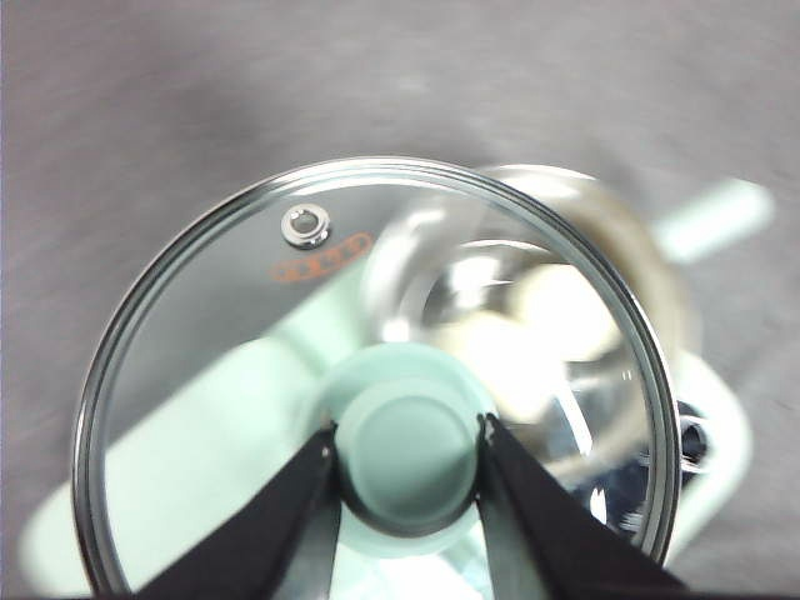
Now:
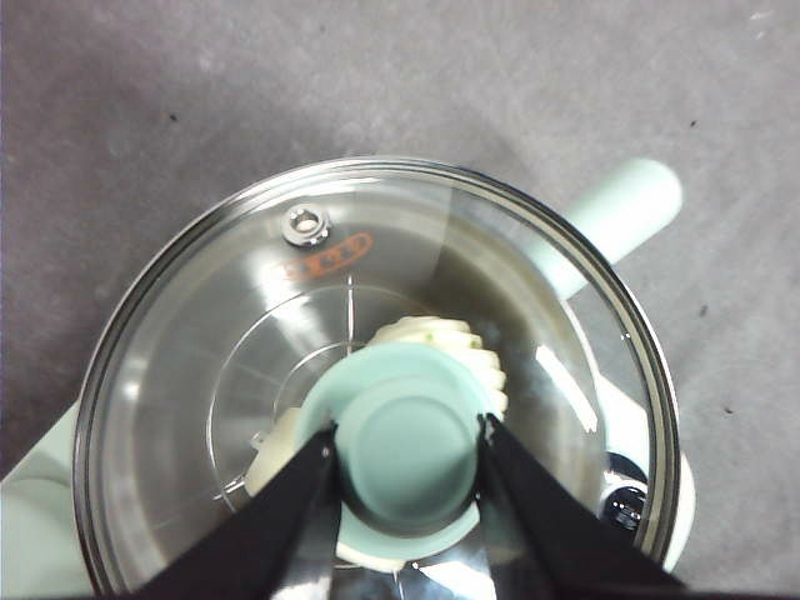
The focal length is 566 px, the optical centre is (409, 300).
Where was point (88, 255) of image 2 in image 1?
hidden
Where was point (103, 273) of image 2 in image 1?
hidden
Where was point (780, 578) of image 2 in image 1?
out of view
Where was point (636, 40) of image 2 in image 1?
[738, 100]
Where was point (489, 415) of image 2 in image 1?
on the gripper
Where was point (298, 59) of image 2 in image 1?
[469, 86]
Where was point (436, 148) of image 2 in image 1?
[565, 163]
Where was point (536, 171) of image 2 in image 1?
[643, 191]
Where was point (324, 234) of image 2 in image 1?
moved
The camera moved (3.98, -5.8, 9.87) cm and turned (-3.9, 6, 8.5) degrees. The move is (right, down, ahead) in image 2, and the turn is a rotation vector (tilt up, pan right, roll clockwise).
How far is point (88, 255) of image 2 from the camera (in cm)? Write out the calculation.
Same point in image 1: hidden, so can't triangulate
Estimated depth ≈ 30.3 cm
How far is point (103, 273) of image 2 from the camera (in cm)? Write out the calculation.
Same point in image 1: hidden, so can't triangulate
Estimated depth ≈ 30.3 cm
